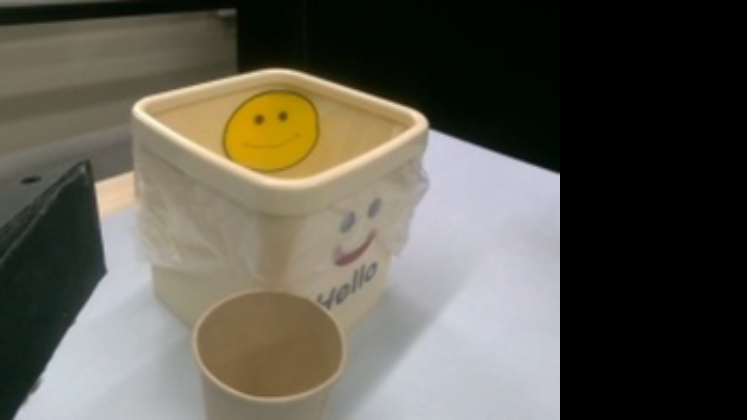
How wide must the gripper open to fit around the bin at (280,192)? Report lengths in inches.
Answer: Roughly 7.2 in.
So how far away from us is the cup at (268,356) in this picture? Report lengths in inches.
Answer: Roughly 11.0 in.
